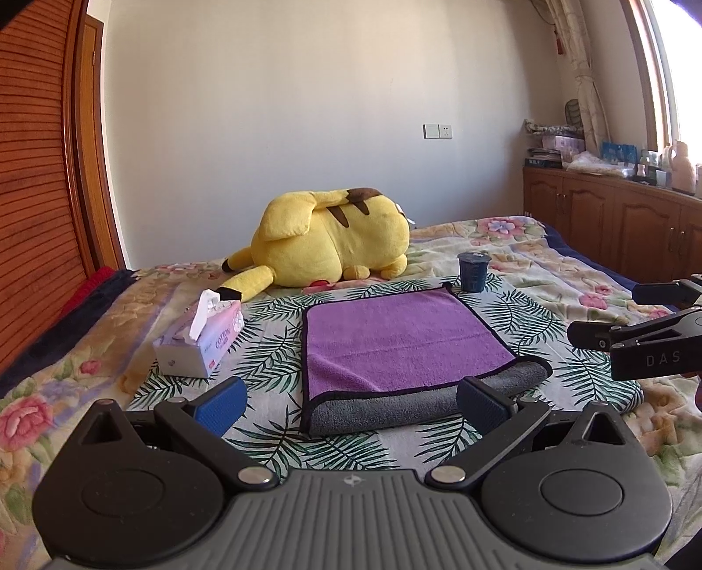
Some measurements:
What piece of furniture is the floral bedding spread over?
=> A bed
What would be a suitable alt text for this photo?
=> A robot gripper faces a bed with a partly rolled purple towel, a tissue box and a big yellow plush toy.
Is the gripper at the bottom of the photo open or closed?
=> The gripper is open, with its two fingers apart.
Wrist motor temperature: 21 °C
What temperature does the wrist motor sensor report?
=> The wrist motor sensor reports 21 °C.
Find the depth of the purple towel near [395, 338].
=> 470 millimetres
